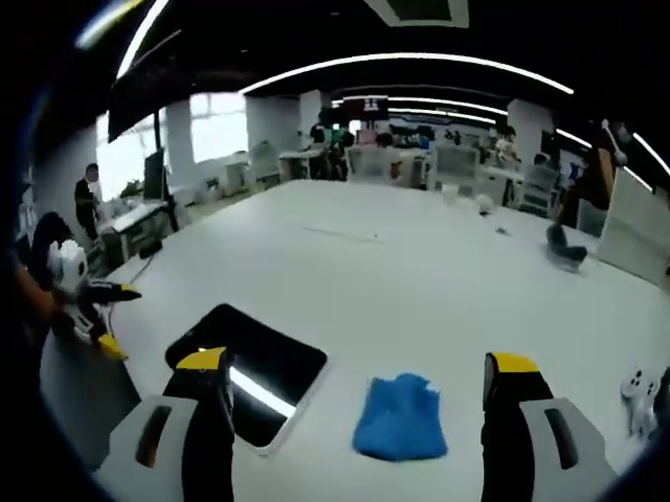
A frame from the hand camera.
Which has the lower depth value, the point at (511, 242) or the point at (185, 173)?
The point at (511, 242)

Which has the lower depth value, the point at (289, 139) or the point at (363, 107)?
The point at (363, 107)

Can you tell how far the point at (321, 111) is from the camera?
383 cm

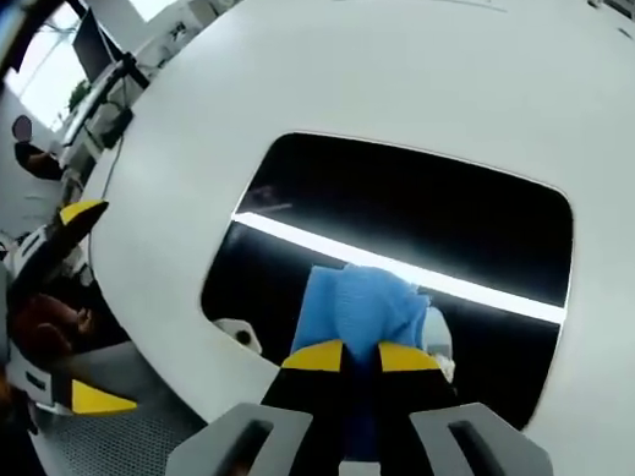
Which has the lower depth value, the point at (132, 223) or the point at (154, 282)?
The point at (154, 282)

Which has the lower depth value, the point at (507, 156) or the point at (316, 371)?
The point at (316, 371)

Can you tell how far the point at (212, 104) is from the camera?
28 cm

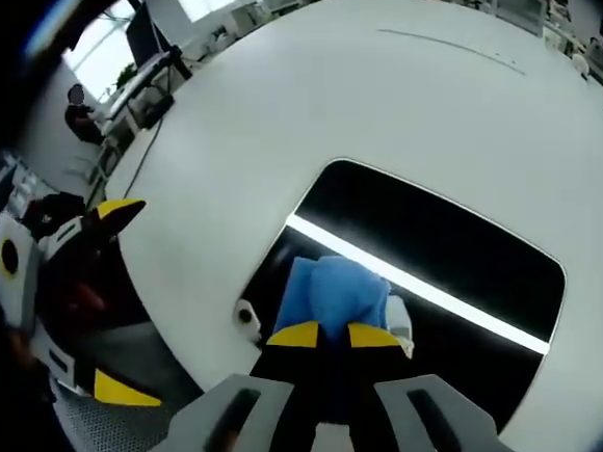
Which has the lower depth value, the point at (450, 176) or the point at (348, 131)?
The point at (450, 176)

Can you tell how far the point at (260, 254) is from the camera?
17 cm

